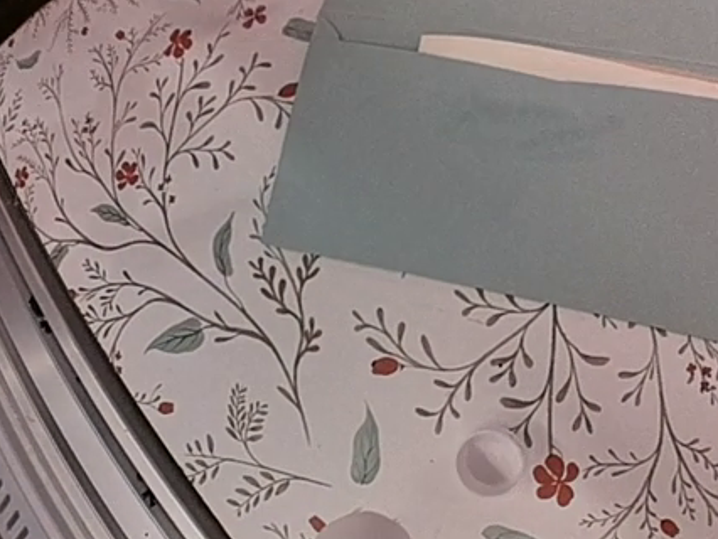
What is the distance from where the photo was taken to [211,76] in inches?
10.77

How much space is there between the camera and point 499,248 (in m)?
0.21

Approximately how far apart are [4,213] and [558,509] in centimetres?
34.0

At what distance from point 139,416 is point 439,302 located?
0.489ft

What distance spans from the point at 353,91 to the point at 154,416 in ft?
0.55

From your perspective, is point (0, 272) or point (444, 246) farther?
point (0, 272)

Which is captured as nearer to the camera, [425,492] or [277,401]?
[425,492]

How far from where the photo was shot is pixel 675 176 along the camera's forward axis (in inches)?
7.27

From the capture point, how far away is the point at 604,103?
7.49 inches

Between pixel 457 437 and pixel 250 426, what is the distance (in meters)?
0.09

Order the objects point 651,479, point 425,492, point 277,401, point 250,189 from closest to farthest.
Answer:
1. point 651,479
2. point 425,492
3. point 277,401
4. point 250,189

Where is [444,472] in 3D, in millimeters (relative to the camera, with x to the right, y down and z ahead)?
(32, 75, 204)

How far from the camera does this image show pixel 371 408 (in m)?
0.22

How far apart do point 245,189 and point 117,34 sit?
0.493ft

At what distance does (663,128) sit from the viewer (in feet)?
0.61

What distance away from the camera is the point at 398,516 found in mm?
205

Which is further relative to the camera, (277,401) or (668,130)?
(277,401)

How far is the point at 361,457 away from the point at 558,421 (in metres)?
0.08

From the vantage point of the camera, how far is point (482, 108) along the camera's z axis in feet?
0.68

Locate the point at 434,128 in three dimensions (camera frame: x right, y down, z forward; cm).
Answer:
(2.9, -5.4, 21.7)

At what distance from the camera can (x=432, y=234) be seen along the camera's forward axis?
0.22 metres

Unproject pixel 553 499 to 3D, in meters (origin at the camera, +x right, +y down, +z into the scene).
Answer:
(0.071, 0.083, 0.189)

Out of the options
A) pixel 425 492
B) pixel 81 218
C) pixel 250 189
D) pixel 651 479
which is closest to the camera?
pixel 651 479
